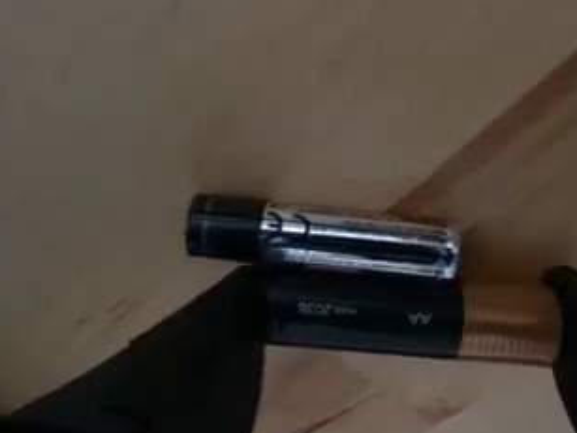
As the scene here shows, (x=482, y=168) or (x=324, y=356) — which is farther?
(x=324, y=356)

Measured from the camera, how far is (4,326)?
12.7 centimetres

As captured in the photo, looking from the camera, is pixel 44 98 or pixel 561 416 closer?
pixel 44 98

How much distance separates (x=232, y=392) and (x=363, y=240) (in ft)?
0.099

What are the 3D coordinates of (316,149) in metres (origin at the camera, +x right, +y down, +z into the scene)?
(0.005, -0.011, 0.097)

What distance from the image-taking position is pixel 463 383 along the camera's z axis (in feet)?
0.400

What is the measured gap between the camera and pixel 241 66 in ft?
0.297

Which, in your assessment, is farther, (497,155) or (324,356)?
(324,356)

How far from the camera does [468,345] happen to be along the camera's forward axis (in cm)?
9.6

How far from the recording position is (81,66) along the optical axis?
94 mm

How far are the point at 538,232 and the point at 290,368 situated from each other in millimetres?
56

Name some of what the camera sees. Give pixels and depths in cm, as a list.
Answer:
- black-and-copper cylindrical battery (410, 320): 9.6 cm
- dark cap (226, 226): 9.7 cm

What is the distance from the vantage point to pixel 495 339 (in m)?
0.095

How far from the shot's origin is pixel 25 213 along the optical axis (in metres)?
0.111

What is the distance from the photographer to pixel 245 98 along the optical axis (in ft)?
0.306

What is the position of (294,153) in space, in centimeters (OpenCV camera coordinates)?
(0.1, -1.0, 9.7)

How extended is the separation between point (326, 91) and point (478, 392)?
71mm

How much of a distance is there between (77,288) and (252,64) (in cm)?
5.7
